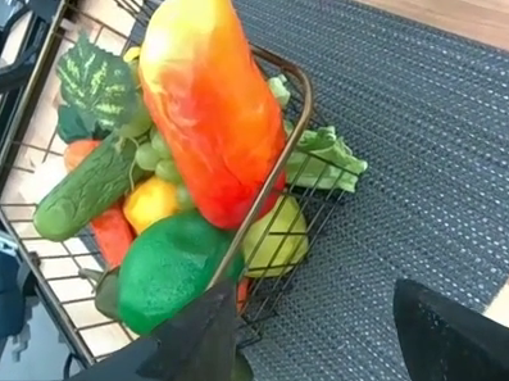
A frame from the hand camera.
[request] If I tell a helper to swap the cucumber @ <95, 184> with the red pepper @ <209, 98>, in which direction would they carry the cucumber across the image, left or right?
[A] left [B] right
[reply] B
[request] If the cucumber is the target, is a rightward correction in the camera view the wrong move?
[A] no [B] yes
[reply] B
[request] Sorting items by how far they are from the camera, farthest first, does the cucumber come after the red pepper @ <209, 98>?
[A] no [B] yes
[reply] A
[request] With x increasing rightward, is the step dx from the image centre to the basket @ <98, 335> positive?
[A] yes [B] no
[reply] B
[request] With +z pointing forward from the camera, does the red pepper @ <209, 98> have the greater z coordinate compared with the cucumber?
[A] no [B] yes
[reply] A
